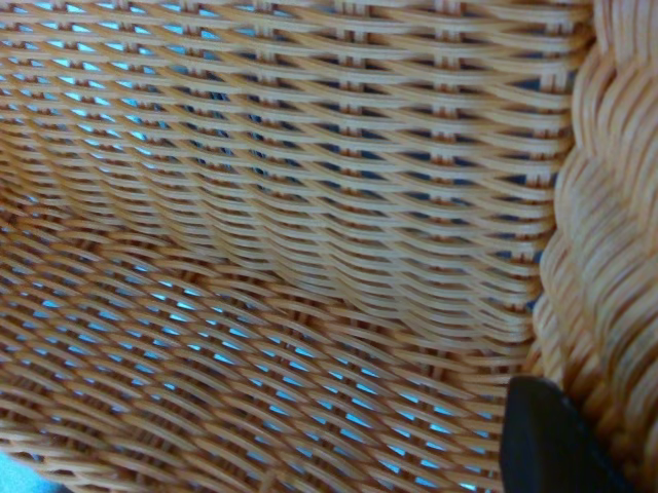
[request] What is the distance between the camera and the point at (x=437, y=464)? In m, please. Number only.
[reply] 0.207
